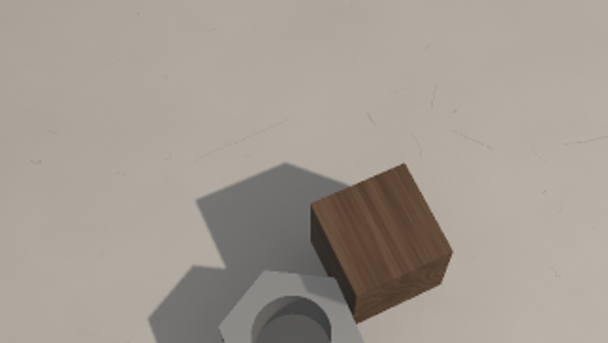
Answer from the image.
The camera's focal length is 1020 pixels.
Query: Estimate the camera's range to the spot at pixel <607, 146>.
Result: 36.0 centimeters
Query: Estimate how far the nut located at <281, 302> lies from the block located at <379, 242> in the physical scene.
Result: 3.7 centimeters
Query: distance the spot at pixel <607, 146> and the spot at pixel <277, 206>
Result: 12.1 centimeters
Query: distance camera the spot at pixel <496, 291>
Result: 33.9 centimeters
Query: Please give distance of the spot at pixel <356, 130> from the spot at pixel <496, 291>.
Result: 7.5 centimeters
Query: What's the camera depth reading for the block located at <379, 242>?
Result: 31.1 centimeters
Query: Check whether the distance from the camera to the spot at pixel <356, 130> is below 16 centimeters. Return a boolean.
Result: False
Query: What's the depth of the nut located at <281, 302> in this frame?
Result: 32.3 centimeters
